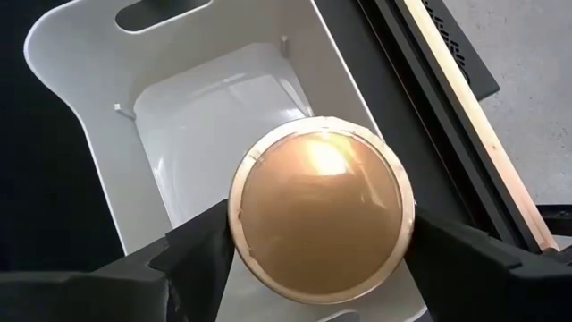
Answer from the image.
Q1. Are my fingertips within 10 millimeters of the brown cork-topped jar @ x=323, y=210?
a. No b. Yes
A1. a

